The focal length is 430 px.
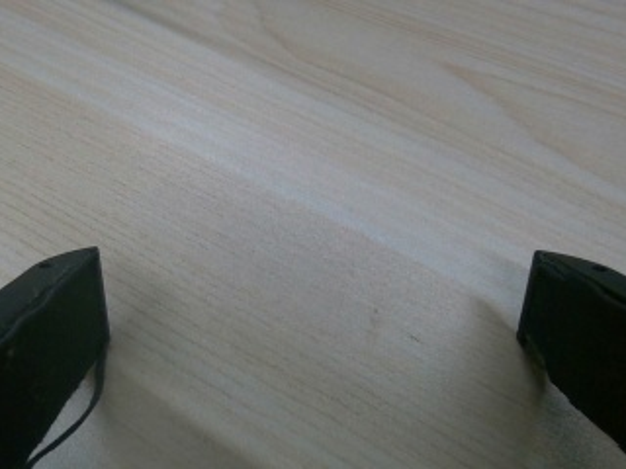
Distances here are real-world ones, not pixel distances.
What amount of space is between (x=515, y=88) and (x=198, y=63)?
0.102 m

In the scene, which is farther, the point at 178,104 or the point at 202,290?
the point at 178,104

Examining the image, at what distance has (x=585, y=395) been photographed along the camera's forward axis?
7.5 centimetres

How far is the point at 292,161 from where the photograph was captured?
0.396 ft

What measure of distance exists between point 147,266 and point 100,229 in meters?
0.017

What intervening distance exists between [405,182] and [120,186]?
0.258 ft

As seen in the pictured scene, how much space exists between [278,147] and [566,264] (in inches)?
3.01

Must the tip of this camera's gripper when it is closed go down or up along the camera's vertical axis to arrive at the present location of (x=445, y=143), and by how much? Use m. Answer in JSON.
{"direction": "up", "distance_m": 0.033}

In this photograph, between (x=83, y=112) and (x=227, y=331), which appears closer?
(x=227, y=331)

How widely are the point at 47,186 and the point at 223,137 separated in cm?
5.1

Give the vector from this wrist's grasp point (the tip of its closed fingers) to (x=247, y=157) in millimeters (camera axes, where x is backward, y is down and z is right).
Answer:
(-8, -28, -17)

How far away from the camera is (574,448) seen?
93 mm

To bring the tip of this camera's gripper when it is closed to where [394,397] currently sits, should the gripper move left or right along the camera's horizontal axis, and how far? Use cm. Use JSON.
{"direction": "right", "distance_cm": 1.9}

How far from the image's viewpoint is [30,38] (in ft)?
0.446

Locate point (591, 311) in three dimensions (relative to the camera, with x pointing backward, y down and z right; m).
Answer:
(-0.072, 0.012, 0.044)

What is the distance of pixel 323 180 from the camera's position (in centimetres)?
11.8

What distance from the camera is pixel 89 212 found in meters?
0.108

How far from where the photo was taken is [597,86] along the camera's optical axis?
14.3 centimetres

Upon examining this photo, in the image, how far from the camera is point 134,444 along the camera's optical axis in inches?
3.35

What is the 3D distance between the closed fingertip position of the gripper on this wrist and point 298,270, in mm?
8

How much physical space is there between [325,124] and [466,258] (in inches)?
2.16

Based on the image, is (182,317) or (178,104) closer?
(182,317)

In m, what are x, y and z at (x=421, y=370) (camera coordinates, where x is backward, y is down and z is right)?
(-0.097, 0.030, 0.024)

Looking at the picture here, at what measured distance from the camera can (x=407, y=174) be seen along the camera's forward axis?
0.122 metres

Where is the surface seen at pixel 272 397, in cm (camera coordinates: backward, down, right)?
(-9.2, 3.5, -0.9)
